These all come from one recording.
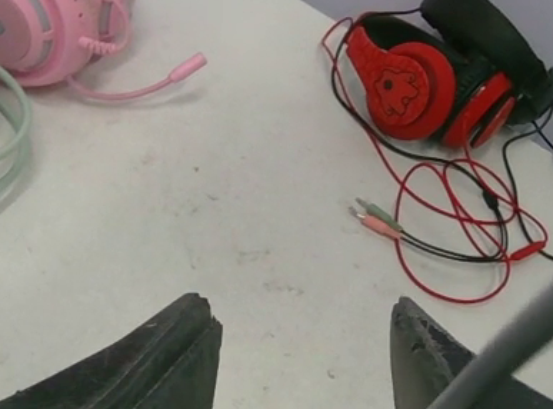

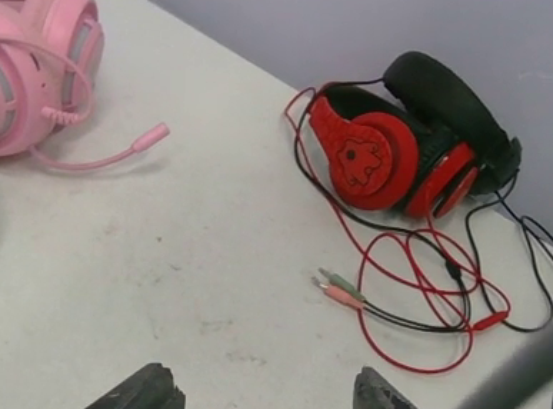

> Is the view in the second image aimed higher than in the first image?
yes
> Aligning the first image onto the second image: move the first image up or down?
down
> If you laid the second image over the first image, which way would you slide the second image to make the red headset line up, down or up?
up
